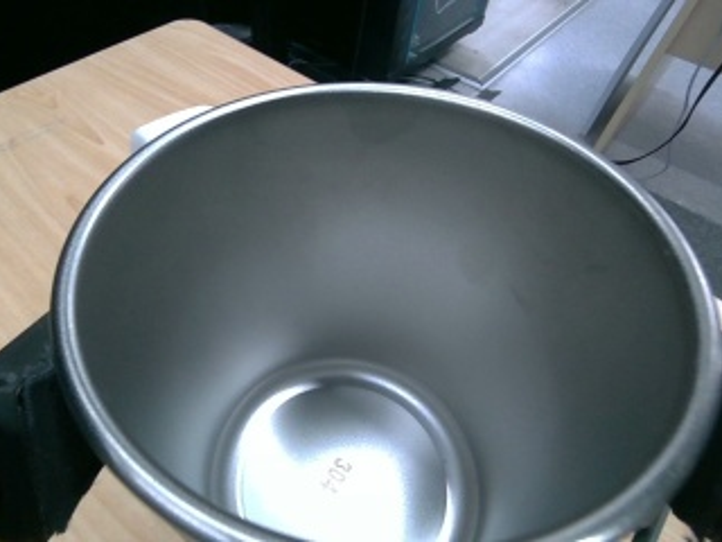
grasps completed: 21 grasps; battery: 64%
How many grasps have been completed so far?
21 grasps
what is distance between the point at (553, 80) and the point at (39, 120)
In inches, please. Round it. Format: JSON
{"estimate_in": 68}
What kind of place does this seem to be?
It looks like an indoor room with a wood-look table and a pale floor with cables on it.
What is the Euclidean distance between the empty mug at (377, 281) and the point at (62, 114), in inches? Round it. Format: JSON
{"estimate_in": 16}
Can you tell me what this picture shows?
It shows a close view into an empty, shiny metal container held above a wooden table, with dark gripper parts at the sides.
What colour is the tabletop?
Light brown
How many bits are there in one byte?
Eight bits
